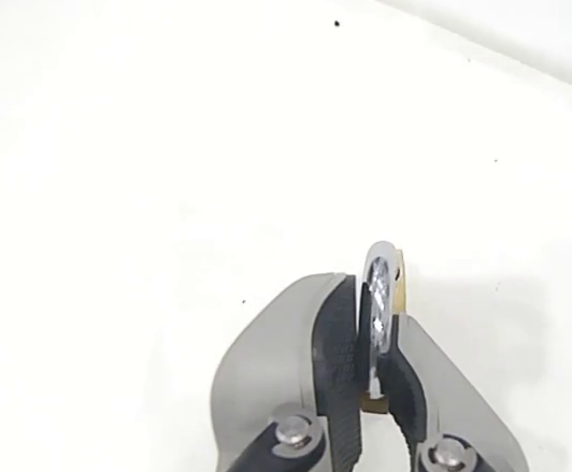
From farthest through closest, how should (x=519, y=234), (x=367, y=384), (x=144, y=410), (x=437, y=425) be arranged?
(x=144, y=410)
(x=519, y=234)
(x=367, y=384)
(x=437, y=425)

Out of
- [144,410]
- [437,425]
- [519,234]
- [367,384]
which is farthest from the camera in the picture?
[144,410]

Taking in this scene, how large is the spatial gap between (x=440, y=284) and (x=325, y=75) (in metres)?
0.081

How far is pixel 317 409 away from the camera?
9.3 centimetres

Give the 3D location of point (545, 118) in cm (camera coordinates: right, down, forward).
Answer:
(8.5, -4.0, 16.6)

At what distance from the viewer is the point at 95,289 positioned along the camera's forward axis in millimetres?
194

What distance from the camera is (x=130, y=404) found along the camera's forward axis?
18.3cm

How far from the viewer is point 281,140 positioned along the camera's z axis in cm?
18.6

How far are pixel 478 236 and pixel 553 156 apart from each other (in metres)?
0.036

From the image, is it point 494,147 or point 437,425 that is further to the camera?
point 494,147

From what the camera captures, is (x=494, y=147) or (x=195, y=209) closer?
(x=494, y=147)

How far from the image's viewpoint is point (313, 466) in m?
0.079

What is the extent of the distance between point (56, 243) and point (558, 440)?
187mm

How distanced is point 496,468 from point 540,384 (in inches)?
3.33

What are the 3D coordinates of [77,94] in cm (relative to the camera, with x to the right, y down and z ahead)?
(-7.3, -5.0, 20.9)

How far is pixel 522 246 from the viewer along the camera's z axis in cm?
16.0

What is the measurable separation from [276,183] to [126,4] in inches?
3.44

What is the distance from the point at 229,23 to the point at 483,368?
14.8 cm

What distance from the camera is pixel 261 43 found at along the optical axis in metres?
0.194

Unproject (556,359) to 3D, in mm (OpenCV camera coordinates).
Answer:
(87, 39, 150)

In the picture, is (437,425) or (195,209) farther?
(195,209)

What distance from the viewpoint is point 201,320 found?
7.16 inches

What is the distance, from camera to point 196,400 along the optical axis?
0.177 m
